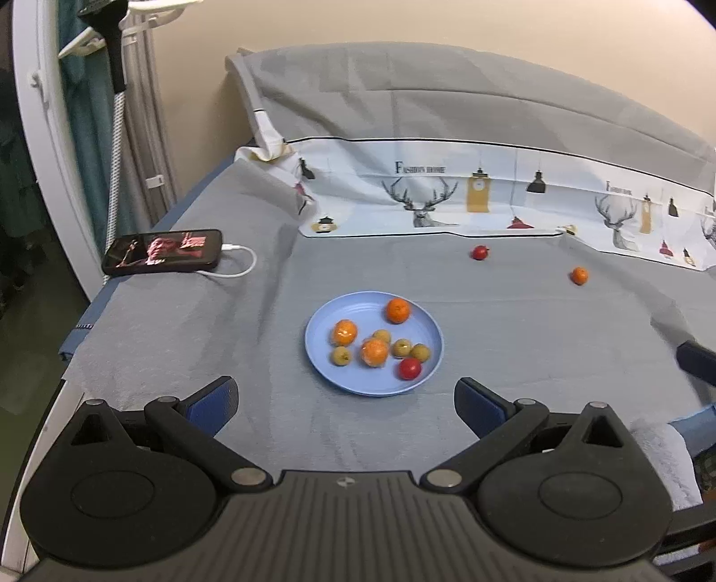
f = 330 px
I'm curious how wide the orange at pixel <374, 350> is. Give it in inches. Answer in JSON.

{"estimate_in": 1.5}

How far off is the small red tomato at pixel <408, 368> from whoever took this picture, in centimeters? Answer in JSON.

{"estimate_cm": 43.0}

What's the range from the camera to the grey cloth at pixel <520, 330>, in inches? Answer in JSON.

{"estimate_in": 20.0}

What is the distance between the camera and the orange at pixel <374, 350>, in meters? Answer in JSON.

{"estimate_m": 0.439}

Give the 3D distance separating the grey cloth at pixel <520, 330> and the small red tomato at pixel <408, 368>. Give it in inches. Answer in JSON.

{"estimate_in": 9.0}

